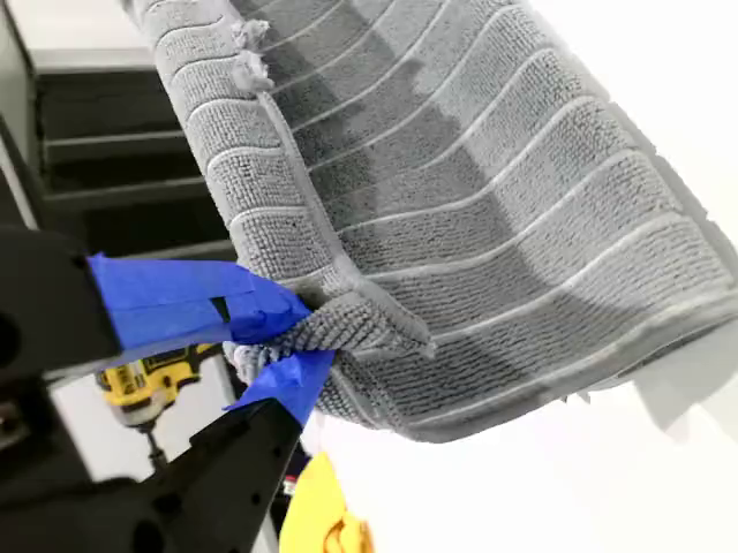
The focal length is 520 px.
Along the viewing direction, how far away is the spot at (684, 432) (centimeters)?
The range from the camera to the spot at (684, 432) is 18.1 centimeters.

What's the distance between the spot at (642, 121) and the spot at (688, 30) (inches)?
As the crow flies, the spot at (642, 121) to the spot at (688, 30) is 1.2 inches.

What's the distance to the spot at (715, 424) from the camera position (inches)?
The range from the camera to the spot at (715, 424) is 6.7 inches.

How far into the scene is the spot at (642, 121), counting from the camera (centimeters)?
From where the picture was taken, the spot at (642, 121) is about 17.7 centimeters away.

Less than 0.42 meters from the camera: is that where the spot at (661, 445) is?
Yes

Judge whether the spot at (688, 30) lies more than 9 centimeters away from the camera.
Yes

